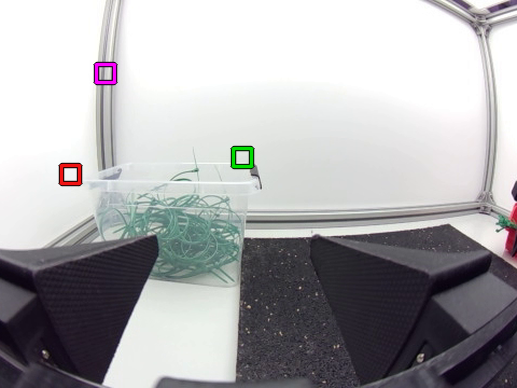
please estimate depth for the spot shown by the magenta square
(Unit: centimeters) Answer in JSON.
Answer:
{"result_cm": 47.5}
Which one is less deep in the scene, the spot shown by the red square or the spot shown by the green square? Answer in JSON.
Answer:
{"result": "spot shown by the red square"}
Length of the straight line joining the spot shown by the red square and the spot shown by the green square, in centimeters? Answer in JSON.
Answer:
{"result_cm": 41.8}
